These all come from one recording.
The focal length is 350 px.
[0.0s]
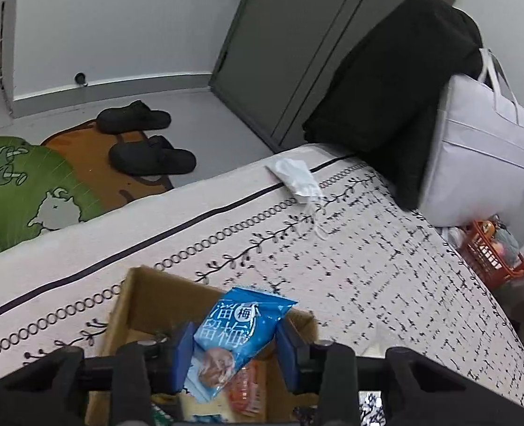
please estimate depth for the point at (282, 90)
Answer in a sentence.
The camera depth at the point at (282, 90) is 51.6 inches.

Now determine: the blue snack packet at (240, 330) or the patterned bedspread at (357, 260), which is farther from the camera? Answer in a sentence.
Of the two, the blue snack packet at (240, 330) and the patterned bedspread at (357, 260), the farther is the patterned bedspread.

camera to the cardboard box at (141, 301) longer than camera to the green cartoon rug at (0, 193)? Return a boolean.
False

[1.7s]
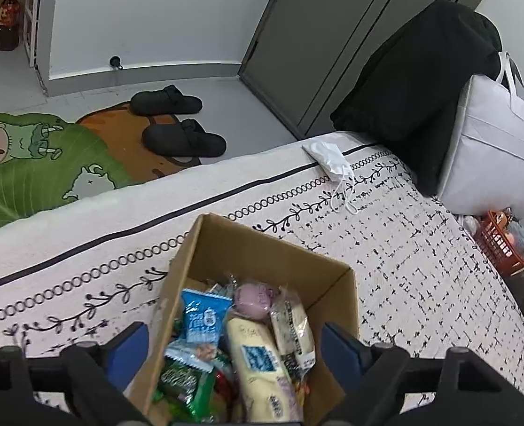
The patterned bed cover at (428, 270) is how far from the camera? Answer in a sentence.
From the look of it, the patterned bed cover at (428, 270) is 19.7 inches from the camera.

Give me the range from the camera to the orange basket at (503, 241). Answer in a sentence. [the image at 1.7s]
The orange basket at (503, 241) is at a depth of 22.8 inches.

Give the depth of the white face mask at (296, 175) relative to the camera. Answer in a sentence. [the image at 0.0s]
The camera depth at the white face mask at (296, 175) is 19.0 inches.

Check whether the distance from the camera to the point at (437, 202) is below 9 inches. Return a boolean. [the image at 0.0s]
False

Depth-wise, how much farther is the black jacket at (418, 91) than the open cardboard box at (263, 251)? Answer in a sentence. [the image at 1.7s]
The offset in depth of the black jacket at (418, 91) relative to the open cardboard box at (263, 251) is 10.4 inches.

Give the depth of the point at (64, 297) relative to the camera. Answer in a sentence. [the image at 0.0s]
The estimated depth of the point at (64, 297) from the camera is 11.1 inches.

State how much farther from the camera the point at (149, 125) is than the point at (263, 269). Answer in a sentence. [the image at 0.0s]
From the viewpoint, the point at (149, 125) is farther than the point at (263, 269) by approximately 30.4 inches.

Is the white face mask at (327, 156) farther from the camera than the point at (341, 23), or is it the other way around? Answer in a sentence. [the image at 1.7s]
Between the white face mask at (327, 156) and the point at (341, 23), the one lying at greater depth is the point at (341, 23).

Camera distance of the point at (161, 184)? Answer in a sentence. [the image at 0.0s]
From the lens, the point at (161, 184) is about 41.0 inches away.

